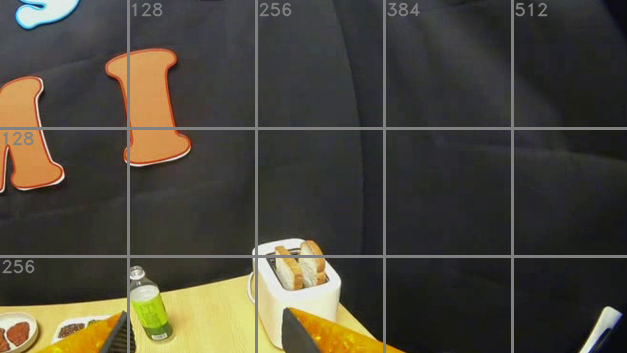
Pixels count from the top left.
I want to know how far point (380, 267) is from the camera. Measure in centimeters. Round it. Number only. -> 91
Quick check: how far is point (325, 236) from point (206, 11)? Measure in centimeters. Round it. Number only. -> 78
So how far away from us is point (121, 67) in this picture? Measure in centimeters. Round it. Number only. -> 56
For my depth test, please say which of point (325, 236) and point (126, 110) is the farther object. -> point (325, 236)
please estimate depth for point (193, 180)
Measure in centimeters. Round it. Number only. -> 70
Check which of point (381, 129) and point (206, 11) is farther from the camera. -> point (381, 129)
